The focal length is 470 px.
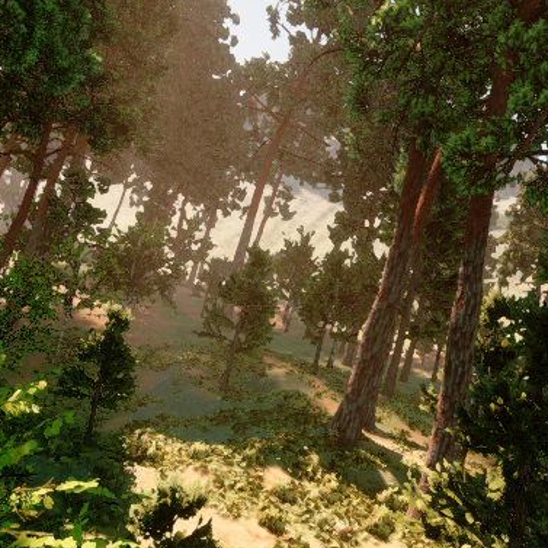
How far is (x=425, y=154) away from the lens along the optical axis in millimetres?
15267

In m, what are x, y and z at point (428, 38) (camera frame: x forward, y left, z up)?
(13.39, -4.47, 6.88)

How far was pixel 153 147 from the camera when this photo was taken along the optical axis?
3371 cm

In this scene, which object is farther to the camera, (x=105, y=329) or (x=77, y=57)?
(x=77, y=57)

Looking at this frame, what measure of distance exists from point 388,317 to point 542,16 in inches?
392

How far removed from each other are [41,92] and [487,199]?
67.3ft

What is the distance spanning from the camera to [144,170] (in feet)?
218

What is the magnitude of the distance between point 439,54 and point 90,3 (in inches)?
677

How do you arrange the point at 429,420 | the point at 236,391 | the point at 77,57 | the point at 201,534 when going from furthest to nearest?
the point at 236,391 → the point at 429,420 → the point at 77,57 → the point at 201,534

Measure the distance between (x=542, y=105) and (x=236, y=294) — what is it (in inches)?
775

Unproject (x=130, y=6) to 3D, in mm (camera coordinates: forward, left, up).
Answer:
(29316, 9436, 17506)

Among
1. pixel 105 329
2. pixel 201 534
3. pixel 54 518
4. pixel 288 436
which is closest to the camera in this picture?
pixel 201 534

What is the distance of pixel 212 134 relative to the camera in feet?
159

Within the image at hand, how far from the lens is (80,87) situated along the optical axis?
23043mm

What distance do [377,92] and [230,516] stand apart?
46.7 m

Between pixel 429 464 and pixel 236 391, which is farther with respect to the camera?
pixel 236 391

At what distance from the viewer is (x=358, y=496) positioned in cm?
1318

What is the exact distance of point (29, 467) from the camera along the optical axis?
4360mm

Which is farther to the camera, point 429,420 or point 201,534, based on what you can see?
point 429,420

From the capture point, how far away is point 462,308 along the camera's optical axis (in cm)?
1225

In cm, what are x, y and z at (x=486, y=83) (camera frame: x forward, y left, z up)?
(1532, -699, 632)

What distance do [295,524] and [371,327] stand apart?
672cm

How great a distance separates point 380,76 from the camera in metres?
13.4
